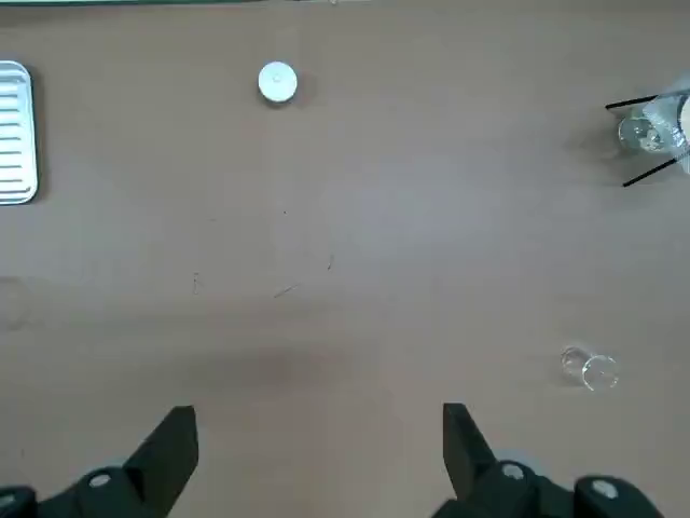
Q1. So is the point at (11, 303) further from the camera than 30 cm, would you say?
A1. Yes.

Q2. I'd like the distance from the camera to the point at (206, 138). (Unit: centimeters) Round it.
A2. Around 60 cm.

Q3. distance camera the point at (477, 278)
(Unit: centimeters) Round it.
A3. Around 61 cm.

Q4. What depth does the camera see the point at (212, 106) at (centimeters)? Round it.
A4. Around 60 cm.

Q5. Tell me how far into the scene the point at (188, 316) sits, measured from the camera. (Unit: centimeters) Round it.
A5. Around 60 cm.

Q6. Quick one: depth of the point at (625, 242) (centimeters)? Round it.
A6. Around 61 cm.

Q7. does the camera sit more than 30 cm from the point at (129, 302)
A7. Yes.

